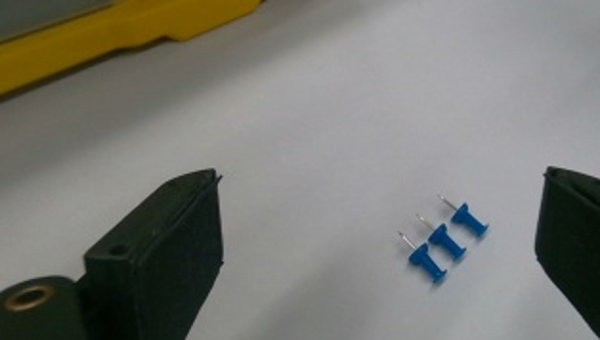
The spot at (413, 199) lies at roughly 0.166 meters from the camera.
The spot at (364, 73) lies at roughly 0.216 meters from the camera.
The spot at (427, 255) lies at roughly 0.148 meters from the camera.
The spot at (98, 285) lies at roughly 0.067 meters from the camera.
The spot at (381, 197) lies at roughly 0.166 meters from the camera.
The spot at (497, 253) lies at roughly 0.150 meters from the camera.
